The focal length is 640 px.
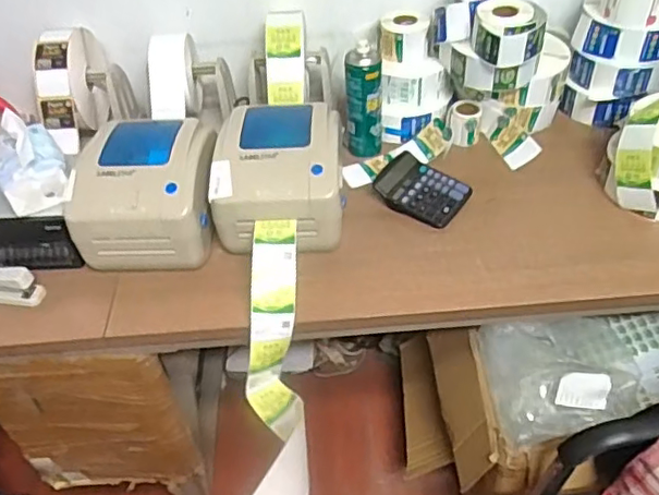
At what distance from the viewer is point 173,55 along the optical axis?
1.158 metres

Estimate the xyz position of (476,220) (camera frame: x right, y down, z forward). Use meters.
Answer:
(0.257, -0.047, 1.113)

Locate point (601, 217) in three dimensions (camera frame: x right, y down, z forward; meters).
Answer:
(0.481, -0.053, 1.125)

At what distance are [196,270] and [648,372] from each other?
2.973 ft

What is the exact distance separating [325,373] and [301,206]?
945 millimetres

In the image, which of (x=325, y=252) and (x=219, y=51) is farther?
(x=219, y=51)

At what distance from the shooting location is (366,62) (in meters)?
1.113

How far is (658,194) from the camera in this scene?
40.45 inches

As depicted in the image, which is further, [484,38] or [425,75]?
[425,75]

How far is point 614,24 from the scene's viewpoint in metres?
1.174

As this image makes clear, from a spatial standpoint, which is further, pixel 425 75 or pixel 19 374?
pixel 425 75

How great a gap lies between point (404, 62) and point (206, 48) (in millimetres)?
425

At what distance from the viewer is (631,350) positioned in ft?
4.320

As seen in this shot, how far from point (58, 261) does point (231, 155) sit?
1.165ft

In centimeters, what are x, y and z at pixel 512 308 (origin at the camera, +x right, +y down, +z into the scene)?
(27.9, 9.2, 97.0)

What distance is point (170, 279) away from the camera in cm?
103.1

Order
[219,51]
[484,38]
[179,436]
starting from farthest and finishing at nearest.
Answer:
[219,51], [179,436], [484,38]

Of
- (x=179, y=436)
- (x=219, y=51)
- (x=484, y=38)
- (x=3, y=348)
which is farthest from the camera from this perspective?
(x=219, y=51)

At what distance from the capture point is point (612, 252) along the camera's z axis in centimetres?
108.6

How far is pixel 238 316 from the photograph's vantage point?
101.5 cm

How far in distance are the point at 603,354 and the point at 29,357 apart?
109.3 cm

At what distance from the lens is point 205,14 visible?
1337 mm

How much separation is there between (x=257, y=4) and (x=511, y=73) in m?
0.554
